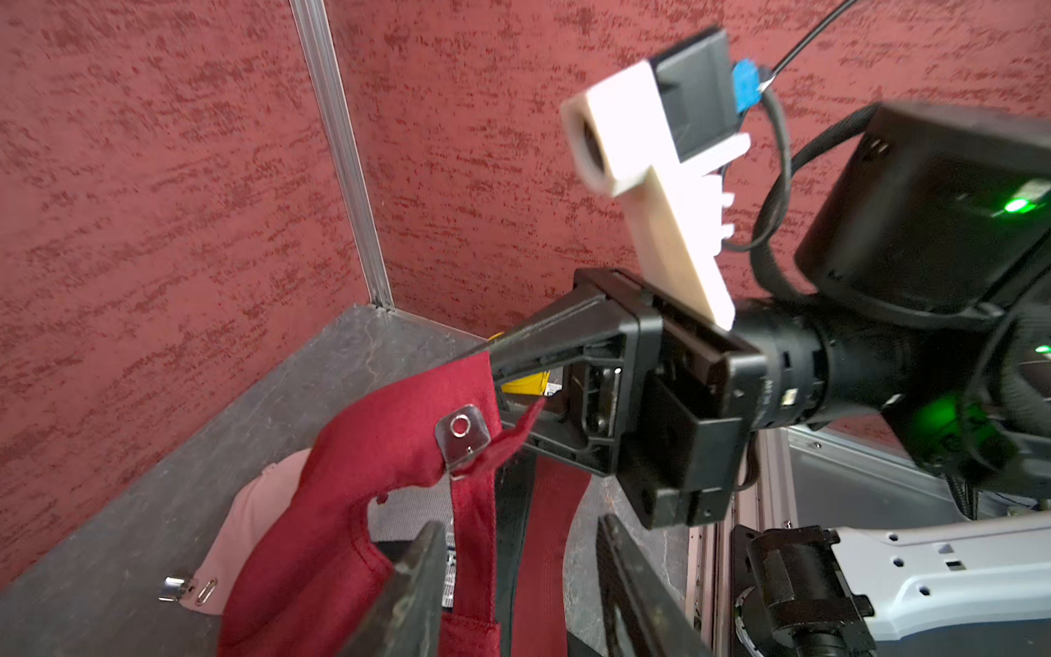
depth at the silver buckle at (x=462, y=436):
12.3 centimeters
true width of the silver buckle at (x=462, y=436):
1.7 centimeters
